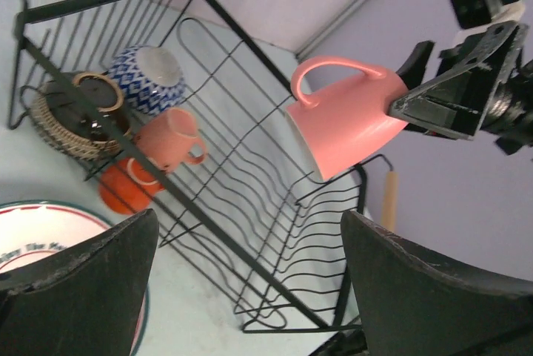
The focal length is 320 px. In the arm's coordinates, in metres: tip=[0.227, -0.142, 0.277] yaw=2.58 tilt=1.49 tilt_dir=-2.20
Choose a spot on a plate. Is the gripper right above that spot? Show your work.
Plate: at (6, 236)
Spot straight below the gripper: (84, 309)
Offset right in the picture ≈ -0.090 m
Offset up in the picture ≈ 0.050 m
Picture right, in the arm's axes = (cos(yaw), sin(yaw)) = (cos(2.58), sin(2.58)) = (-0.846, 0.533)
Picture up, in the arm's axes = (-sin(yaw), cos(yaw)) = (-0.533, -0.846)
Move = offset right * picture right + offset up * picture up = -0.090 * (-0.846, 0.533) + 0.050 * (-0.533, -0.846) = (0.049, -0.090) m
New position = tip + move = (0.227, -0.142) + (0.049, -0.090) = (0.276, -0.232) m
Length of the move = sqrt(0.049^2 + (-0.090)^2) = 0.102 m
Lined up (within 0.02 m)? 0.102 >= 0.02, so no
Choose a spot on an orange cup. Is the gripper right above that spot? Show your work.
Orange cup: at (126, 179)
Spot straight below the gripper: (84, 309)
Offset right in the picture ≈ -0.008 m (measured in the arm's xy plane; from this camera angle, the point appears right of the landing spot)
Offset up in the picture ≈ 0.124 m
Picture right, in the arm's axes = (cos(yaw), sin(yaw)) = (cos(2.58), sin(2.58)) = (-0.846, 0.533)
Picture up, in the arm's axes = (-sin(yaw), cos(yaw)) = (-0.533, -0.846)
Move = offset right * picture right + offset up * picture up = -0.008 * (-0.846, 0.533) + 0.124 * (-0.533, -0.846) = (-0.059, -0.109) m
New position = tip + move = (0.227, -0.142) + (-0.059, -0.109) = (0.168, -0.251) m
Length of the move = sqrt((-0.059)^2 + (-0.109)^2) = 0.124 m
Lined up (within 0.02 m)? 0.124 >= 0.02, so no
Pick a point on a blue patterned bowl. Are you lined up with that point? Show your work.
Blue patterned bowl: at (146, 70)
Spot straight below the gripper: (84, 309)
Offset right in the picture ≈ -0.018 m (measured in the arm's xy plane; from this camera angle, the point appears right of the landing spot)
Offset up in the picture ≈ 0.298 m
Picture right, in the arm's axes = (cos(yaw), sin(yaw)) = (cos(2.58), sin(2.58)) = (-0.846, 0.533)
Picture up, in the arm's axes = (-sin(yaw), cos(yaw)) = (-0.533, -0.846)
Move = offset right * picture right + offset up * picture up = -0.018 * (-0.846, 0.533) + 0.298 * (-0.533, -0.846) = (-0.144, -0.262) m
New position = tip + move = (0.227, -0.142) + (-0.144, -0.262) = (0.083, -0.404) m
Length of the move = sqrt((-0.144)^2 + (-0.262)^2) = 0.299 m
Lined up (within 0.02 m)? 0.299 >= 0.02, so no
